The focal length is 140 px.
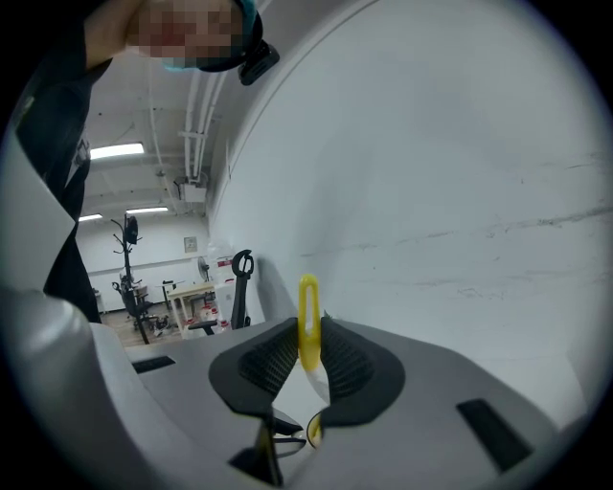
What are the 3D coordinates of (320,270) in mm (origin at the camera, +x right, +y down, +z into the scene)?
(48, 102, 575)

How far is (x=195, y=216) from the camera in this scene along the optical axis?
16.664 ft

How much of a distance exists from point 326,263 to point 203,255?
640.5 centimetres

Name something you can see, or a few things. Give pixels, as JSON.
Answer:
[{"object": "brush", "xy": [308, 316]}]

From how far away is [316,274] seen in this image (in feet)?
1.949

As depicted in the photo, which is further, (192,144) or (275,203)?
(192,144)

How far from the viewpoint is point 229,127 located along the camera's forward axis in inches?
67.34

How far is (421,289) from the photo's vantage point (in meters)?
0.296

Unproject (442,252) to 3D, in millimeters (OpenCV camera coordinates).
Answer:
(302, 16, 258)

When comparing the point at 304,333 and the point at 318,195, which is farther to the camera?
the point at 318,195

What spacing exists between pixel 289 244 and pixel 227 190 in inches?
69.09

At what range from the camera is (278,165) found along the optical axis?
0.753 m

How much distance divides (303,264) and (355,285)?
0.279m

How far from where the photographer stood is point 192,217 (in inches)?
196.01

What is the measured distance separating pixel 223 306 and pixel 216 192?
2445 millimetres

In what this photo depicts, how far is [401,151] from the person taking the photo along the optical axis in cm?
29.7

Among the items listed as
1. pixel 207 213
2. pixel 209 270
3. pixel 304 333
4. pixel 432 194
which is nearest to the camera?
pixel 304 333

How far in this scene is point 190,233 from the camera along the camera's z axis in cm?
491.9
